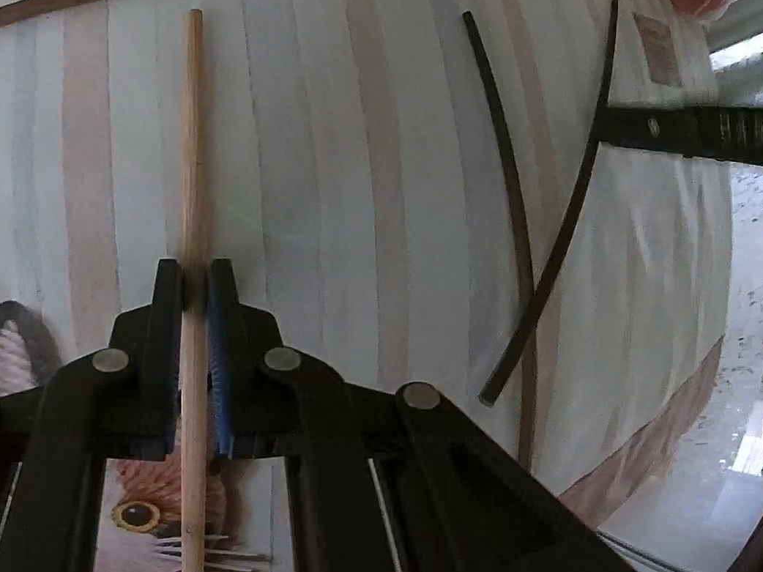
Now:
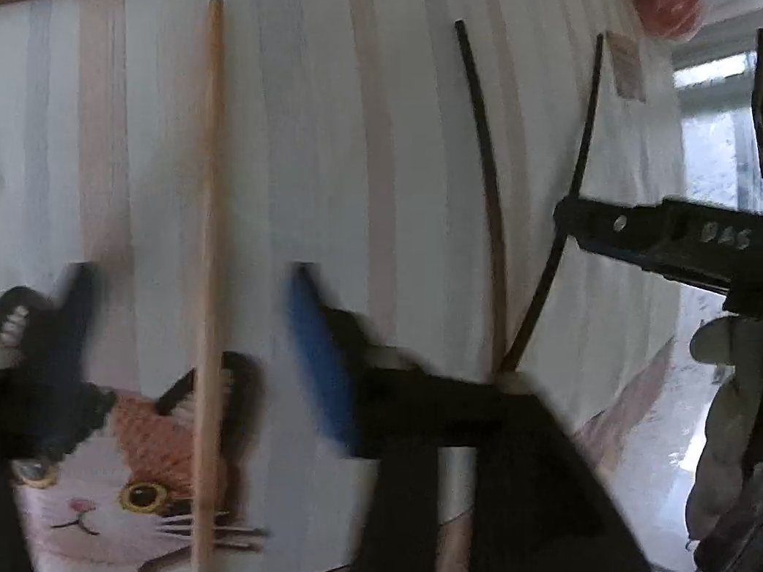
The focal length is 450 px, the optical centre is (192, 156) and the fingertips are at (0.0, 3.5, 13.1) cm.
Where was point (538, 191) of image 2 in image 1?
[566, 191]
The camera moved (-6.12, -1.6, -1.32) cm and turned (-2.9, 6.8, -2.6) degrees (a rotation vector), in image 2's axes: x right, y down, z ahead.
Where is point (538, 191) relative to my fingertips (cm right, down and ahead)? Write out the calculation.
Same point in image 1: (566, 191)
Lens distortion: too large to triangulate
Estimated depth ≈ 18.7 cm
Right of the camera ≈ 18.4 cm
Down from the camera ≈ 1.8 cm
Offset = (right, down, depth) - fingertips = (18.4, 1.8, 18.7) - (0.0, 3.5, 13.1) = (18.4, -1.7, 5.6) cm
Is that point where the fingertips would close? no
